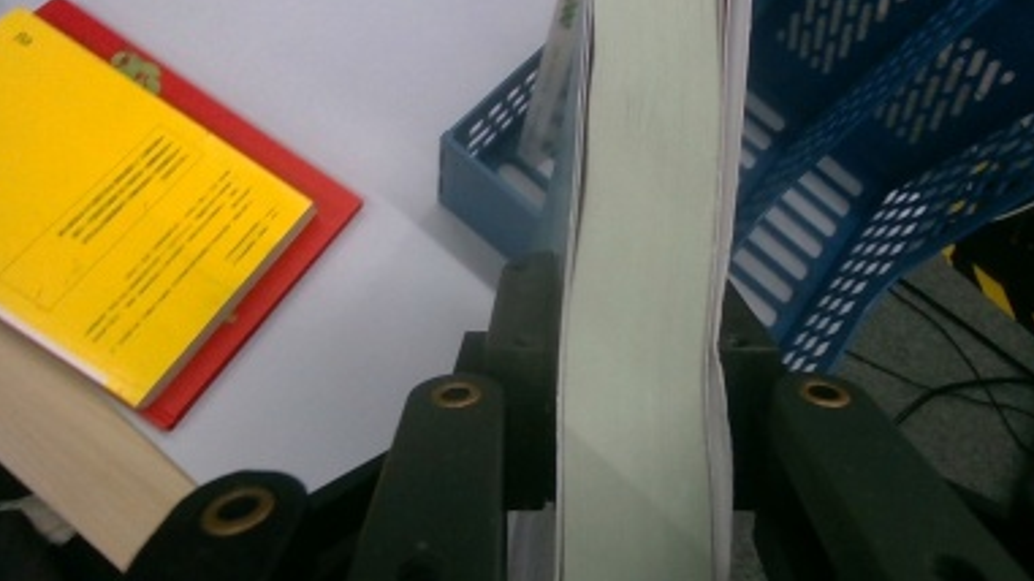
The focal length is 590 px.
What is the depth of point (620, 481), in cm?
7.1
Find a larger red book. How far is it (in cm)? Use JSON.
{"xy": [329, 215], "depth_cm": 37.8}
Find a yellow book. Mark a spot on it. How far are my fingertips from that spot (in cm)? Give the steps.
Where the fingertips would meet: at (599, 292), depth ≈ 11.2 cm
Yellow book: at (126, 204), depth ≈ 34.0 cm
Ahead = object depth - fingertip depth = 34.0 - 11.2 = 22.8 cm
Right of the fingertips ≈ -25.6 cm
Down from the fingertips ≈ -3.7 cm
Total distance = sqrt(ahead^2 + right^2 + down^2) = sqrt(22.8^2 + (-25.6)^2 + (-3.7)^2) = 34.5 cm
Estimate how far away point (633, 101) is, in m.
0.08
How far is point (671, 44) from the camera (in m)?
0.08
